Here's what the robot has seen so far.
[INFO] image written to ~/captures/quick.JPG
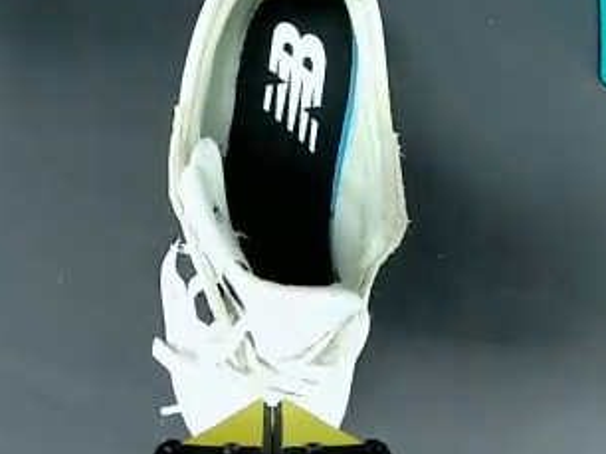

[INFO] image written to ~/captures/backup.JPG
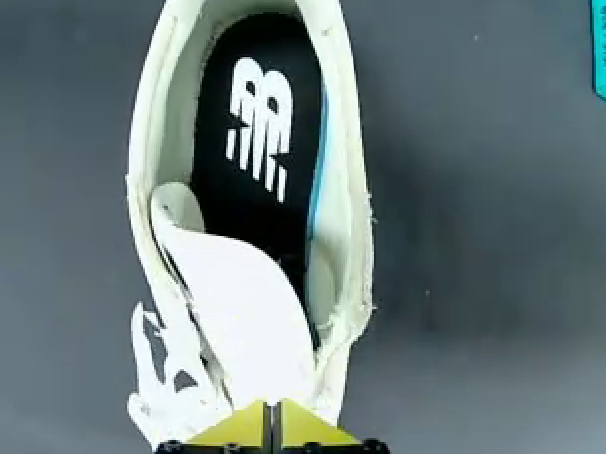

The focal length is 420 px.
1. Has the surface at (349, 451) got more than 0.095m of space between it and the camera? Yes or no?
no
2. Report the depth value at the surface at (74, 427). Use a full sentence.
Relative to the camera, the surface at (74, 427) sits at a depth of 0.217m.
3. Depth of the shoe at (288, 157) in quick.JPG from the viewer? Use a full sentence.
The shoe at (288, 157) in quick.JPG is at a depth of 0.193m.
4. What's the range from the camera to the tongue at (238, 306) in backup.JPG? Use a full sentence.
The tongue at (238, 306) in backup.JPG lies at roughly 0.121m from the camera.
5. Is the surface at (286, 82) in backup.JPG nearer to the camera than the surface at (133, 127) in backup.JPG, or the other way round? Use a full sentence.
Of the surface at (133, 127) in backup.JPG and the surface at (286, 82) in backup.JPG, the lower depth value goes to the surface at (133, 127) in backup.JPG.
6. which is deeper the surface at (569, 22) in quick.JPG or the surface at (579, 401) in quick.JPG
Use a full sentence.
Between the surface at (569, 22) in quick.JPG and the surface at (579, 401) in quick.JPG, the object deeper in the scene is the surface at (579, 401) in quick.JPG.
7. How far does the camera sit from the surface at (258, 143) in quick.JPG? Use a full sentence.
The surface at (258, 143) in quick.JPG has a depth from the camera of 0.195m.
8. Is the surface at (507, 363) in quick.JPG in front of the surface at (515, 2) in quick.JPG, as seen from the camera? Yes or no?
no
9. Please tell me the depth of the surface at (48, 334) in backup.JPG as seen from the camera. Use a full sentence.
The z-distance from the camera to the surface at (48, 334) in backup.JPG is 0.208m.
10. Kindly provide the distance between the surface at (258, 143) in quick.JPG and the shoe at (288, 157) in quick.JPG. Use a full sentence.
A straight line from the surface at (258, 143) in quick.JPG to the shoe at (288, 157) in quick.JPG would be 0.016m long.
